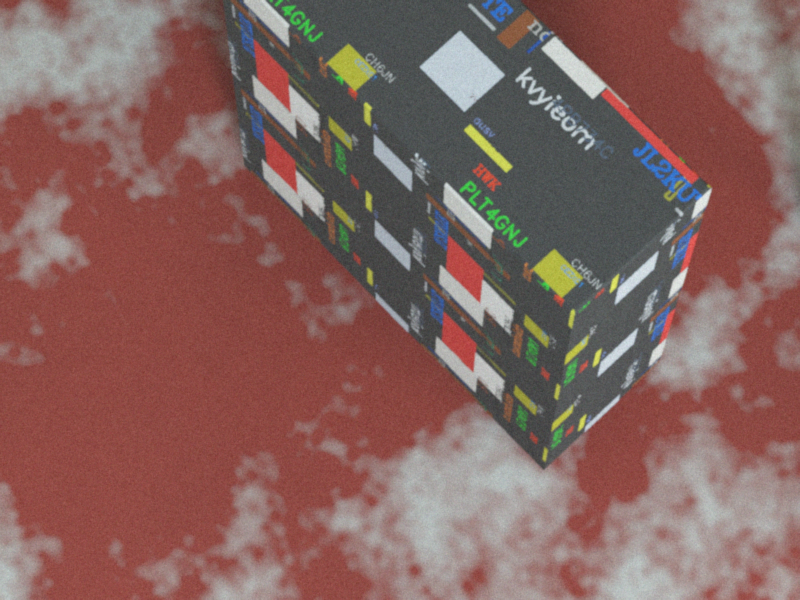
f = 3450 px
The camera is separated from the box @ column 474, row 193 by 106.1 centimeters.
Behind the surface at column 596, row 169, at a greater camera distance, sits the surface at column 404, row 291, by 16.0 centimeters.
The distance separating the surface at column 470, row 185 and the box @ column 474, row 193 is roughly 0.3 centimeters.
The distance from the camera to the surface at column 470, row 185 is 106.1 centimeters.
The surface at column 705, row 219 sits 128.3 centimeters from the camera.
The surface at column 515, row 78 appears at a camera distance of 107.1 centimeters.
